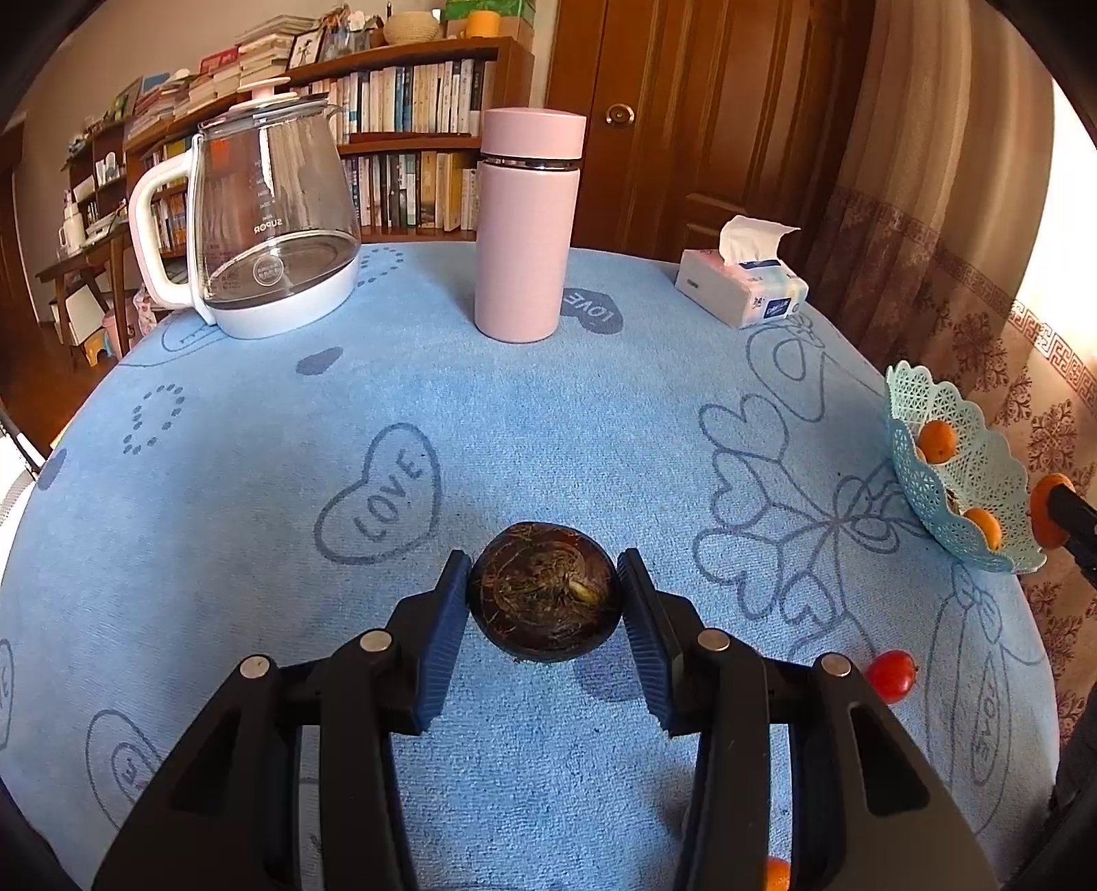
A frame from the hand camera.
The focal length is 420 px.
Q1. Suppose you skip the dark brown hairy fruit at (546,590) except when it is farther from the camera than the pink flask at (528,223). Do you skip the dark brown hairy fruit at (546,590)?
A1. yes

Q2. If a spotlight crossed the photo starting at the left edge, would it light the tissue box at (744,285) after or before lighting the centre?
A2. after

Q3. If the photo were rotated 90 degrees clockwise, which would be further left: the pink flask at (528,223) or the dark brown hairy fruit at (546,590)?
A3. the dark brown hairy fruit

